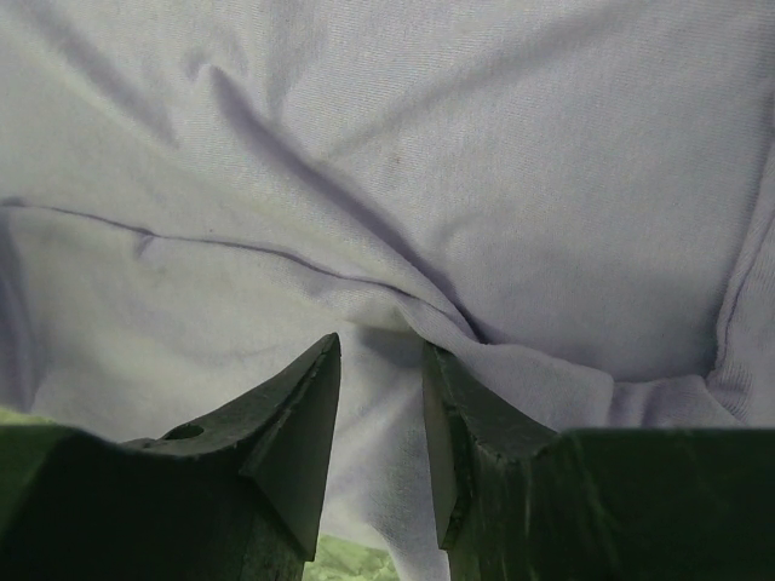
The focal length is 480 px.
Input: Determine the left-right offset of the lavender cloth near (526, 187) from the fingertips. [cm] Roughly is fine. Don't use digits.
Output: right four centimetres
